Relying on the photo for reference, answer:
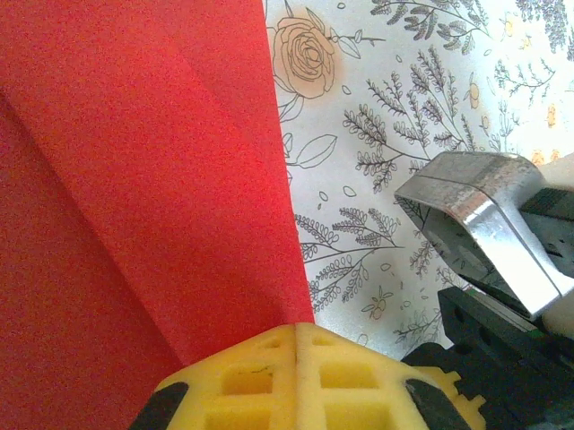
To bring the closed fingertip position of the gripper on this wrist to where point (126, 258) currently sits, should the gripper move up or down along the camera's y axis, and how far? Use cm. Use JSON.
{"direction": "up", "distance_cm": 2.4}

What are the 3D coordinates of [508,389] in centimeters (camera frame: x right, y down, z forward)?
(6.3, 5.0, 10.0)

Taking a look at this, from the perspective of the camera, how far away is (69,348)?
73 mm

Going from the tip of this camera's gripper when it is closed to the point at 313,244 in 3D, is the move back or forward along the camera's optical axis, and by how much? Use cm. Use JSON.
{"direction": "forward", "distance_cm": 2.5}

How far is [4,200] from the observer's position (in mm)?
66

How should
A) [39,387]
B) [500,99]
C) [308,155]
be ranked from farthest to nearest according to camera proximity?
[500,99] > [308,155] > [39,387]

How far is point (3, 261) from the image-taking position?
0.066m

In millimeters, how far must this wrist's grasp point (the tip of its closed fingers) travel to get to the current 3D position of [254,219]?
36

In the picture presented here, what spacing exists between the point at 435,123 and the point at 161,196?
0.134m

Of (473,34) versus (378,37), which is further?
(473,34)

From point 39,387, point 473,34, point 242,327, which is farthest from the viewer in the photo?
point 473,34

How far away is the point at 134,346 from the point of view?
0.081m

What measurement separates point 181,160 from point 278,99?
3.9cm

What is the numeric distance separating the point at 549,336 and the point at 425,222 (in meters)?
0.058

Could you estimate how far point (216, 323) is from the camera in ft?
0.300

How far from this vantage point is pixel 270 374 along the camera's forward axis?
70 millimetres

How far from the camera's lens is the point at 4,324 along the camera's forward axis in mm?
67

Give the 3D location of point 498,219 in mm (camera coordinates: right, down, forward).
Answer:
(49, 1, 82)

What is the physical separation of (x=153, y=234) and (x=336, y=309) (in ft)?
0.234

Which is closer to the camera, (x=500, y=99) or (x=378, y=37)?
(x=378, y=37)

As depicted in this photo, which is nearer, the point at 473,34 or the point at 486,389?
the point at 486,389

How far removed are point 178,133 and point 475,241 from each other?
77 millimetres

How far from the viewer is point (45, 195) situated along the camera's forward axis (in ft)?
0.229

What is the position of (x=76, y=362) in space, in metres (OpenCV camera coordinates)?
(-0.046, 0.031, 0.074)

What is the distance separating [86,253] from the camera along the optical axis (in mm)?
75

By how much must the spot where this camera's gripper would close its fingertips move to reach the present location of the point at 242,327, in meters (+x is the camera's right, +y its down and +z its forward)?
(-0.015, -0.004, 0.002)
